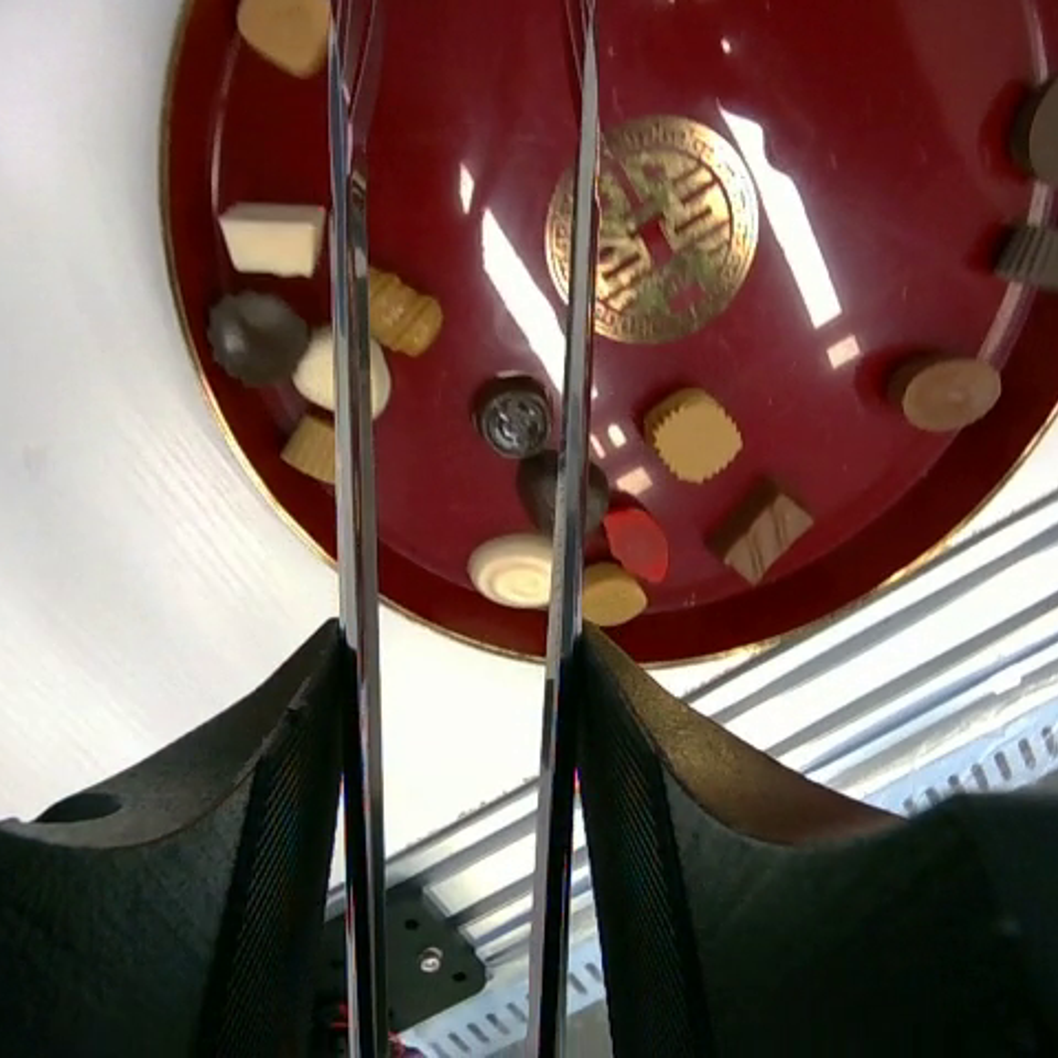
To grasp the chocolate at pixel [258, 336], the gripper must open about 3 centimeters.
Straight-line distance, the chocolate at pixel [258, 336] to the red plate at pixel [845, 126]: 20 centimeters.
